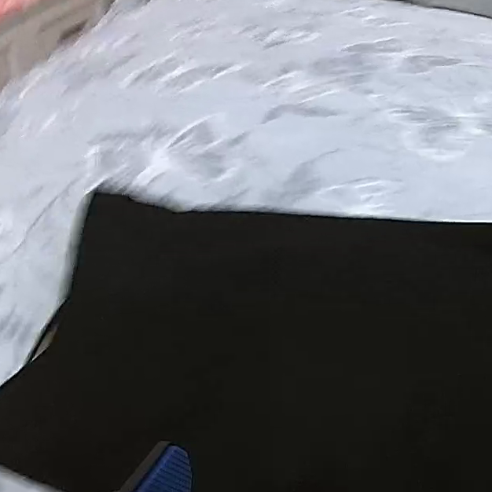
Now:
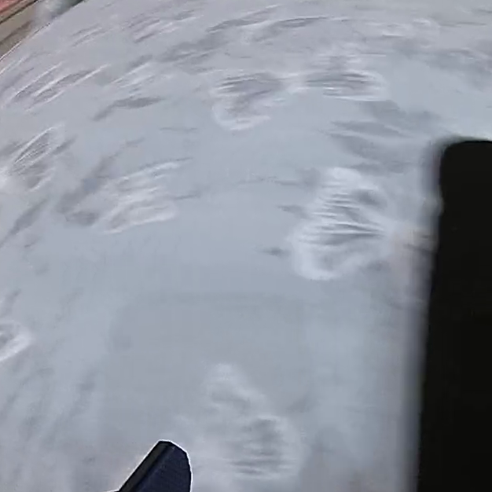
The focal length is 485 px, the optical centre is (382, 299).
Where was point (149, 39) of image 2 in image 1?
[282, 47]
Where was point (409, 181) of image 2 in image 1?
out of view
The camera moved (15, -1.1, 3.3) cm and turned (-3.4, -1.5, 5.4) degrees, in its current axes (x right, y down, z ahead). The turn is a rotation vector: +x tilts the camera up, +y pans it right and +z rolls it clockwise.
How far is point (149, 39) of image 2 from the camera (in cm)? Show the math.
In image 1: (282, 47)
Lens distortion: too large to triangulate
Estimated depth ≈ 49.2 cm
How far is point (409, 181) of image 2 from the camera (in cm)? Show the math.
In image 1: out of view, so can't triangulate
Estimated depth ≈ 29.3 cm
